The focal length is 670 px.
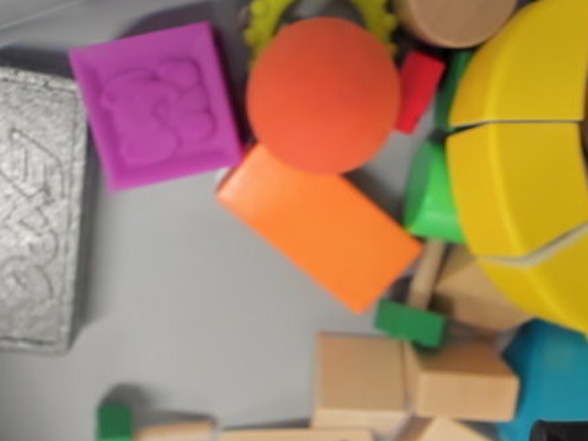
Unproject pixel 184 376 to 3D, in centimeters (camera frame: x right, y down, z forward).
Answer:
(-5.7, 8.1, 34.4)

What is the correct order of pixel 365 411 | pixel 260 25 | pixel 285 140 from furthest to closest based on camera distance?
pixel 365 411
pixel 260 25
pixel 285 140

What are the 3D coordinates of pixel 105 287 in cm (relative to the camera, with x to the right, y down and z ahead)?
(-9.3, 3.3, 33.0)

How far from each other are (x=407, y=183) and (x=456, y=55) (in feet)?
0.21

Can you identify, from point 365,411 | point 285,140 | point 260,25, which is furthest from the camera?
point 365,411

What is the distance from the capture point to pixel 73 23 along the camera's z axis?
0.953ft

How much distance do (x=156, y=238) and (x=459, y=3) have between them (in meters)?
0.17

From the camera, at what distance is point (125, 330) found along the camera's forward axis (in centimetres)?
33.6

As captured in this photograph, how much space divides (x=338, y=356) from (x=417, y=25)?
0.16 metres

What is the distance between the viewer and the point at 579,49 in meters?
0.26

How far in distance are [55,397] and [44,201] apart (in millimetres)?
111

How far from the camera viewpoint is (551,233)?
0.838ft

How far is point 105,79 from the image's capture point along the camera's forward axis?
0.849 feet

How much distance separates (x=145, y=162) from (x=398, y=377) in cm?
16.4

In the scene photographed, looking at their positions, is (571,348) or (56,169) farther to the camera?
(571,348)

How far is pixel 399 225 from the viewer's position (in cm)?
32.9

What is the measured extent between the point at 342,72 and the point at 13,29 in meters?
0.14

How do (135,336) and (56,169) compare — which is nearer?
(56,169)

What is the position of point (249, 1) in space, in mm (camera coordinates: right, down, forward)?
(-19, -94, 296)

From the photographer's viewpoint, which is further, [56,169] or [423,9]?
[56,169]

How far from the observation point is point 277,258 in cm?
33.1

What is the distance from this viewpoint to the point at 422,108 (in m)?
0.28

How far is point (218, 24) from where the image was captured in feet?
0.97
